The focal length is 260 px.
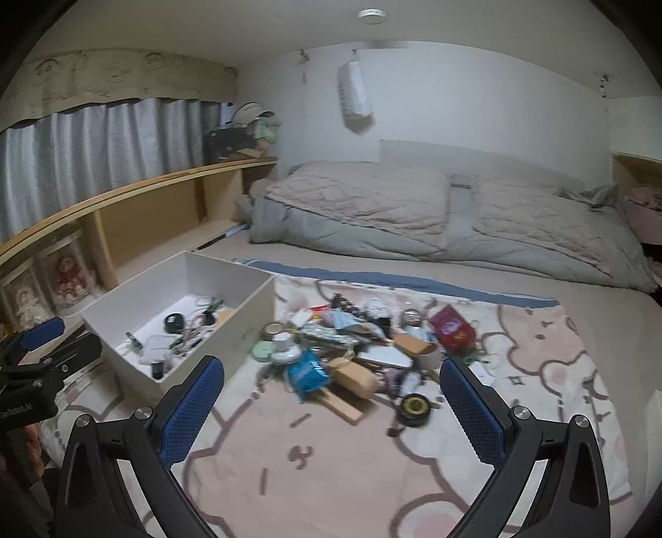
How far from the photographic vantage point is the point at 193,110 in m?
0.929

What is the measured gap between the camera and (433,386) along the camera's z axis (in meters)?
0.360

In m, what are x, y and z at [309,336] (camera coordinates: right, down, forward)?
(-0.036, 0.078, 0.379)

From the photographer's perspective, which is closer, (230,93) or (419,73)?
(419,73)

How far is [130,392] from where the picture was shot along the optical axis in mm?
300

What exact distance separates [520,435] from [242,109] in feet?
4.698

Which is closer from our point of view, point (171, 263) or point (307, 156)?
point (171, 263)

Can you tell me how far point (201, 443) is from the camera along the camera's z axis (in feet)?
0.853

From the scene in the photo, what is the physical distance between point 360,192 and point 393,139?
1.422 feet

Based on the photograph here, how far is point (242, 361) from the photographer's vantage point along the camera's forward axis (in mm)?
416

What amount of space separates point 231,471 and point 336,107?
4.598 feet

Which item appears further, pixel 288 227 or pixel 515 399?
pixel 288 227

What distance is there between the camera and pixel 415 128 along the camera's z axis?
3.313ft

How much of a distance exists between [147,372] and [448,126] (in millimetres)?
1396

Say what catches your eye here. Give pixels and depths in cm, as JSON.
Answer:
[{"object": "blue packet", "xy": [305, 372], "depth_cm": 35.1}, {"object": "white box", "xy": [248, 326], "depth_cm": 41.2}, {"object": "black tape roll", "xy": [413, 408], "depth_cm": 30.8}, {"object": "folded grey-beige quilt", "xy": [413, 215], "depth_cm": 83.8}, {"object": "pink cartoon blanket", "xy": [331, 455], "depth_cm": 26.4}, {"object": "red packet", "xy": [450, 326], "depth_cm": 41.9}]

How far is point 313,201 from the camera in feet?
2.953

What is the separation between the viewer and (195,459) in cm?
23.4

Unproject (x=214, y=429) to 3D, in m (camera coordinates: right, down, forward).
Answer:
(-0.164, 0.201, 0.284)
